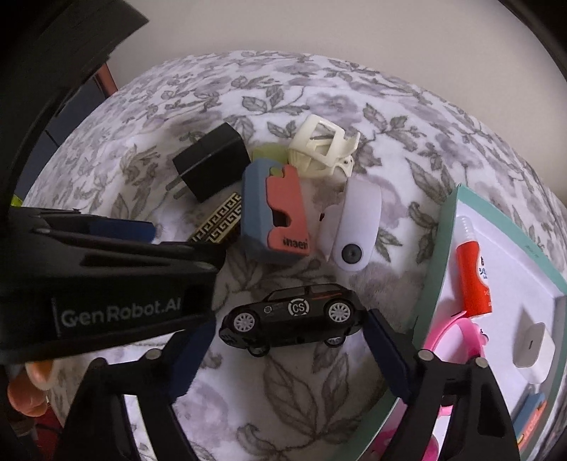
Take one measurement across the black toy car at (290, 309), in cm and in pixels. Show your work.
True size ≈ 2.9 cm
Endpoints: (288, 288), (295, 344)
Size in the image = √((295 - 288)² + (344 - 288)²) = 56 px
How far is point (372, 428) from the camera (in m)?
0.074
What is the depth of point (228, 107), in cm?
21.7
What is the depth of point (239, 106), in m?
0.215
